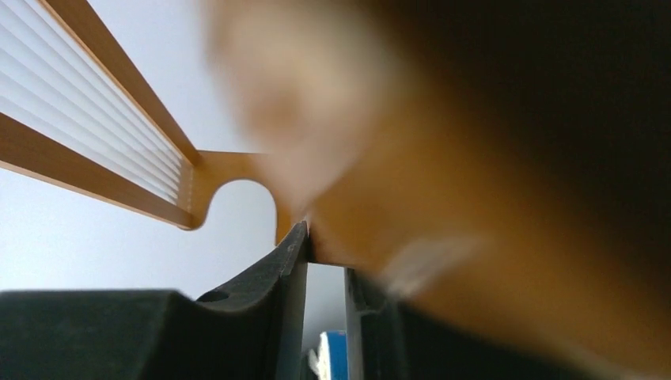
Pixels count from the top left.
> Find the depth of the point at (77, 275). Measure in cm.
53.0 cm
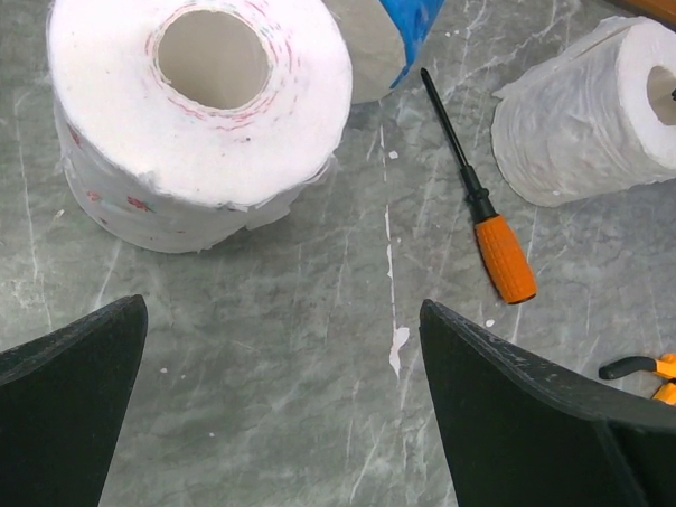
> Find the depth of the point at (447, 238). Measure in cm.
35.9 cm
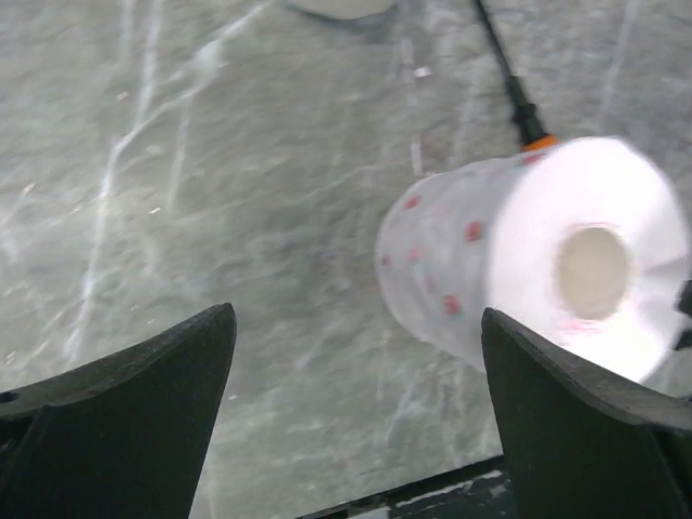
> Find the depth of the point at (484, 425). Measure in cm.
30.8 cm
